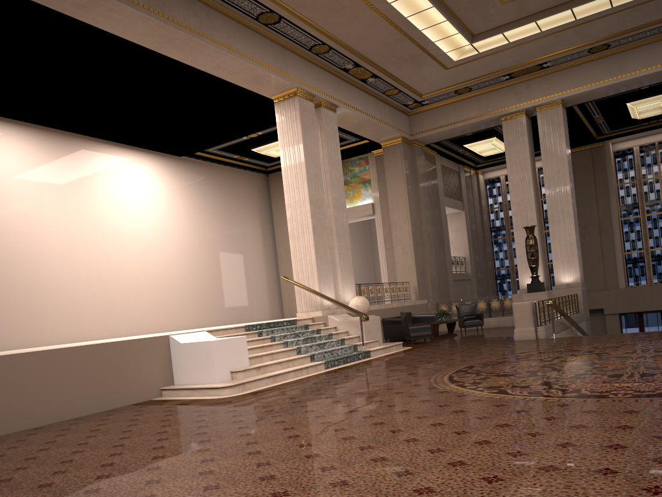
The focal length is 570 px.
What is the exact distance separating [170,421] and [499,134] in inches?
672

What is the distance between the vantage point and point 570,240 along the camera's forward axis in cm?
1664

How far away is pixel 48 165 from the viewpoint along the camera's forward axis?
14.4 meters

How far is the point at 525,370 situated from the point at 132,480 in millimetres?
5350

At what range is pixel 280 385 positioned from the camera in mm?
8710

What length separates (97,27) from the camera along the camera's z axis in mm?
10344

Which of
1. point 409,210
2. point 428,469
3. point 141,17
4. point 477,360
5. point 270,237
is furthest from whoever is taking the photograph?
point 270,237

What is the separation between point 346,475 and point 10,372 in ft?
17.5

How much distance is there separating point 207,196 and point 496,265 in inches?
513

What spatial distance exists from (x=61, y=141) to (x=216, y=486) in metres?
13.4

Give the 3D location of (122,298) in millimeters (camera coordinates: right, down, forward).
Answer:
(-5683, 1361, 15514)

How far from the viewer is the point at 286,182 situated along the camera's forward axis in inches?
554

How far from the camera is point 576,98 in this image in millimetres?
17010

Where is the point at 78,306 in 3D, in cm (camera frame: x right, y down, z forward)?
(-638, 146, 1435)

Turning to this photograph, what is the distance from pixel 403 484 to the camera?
3240 mm

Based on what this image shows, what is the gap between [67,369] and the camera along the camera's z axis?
7.62m

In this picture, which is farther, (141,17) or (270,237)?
(270,237)

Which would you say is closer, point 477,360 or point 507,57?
point 477,360

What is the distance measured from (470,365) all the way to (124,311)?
10.3 metres

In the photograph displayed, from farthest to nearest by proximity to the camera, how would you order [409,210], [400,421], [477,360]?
[409,210] > [477,360] > [400,421]

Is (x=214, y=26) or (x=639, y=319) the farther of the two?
(x=639, y=319)

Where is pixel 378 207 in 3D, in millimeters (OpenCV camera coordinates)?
(1625, -1391, 20042)

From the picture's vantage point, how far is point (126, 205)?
1621 cm
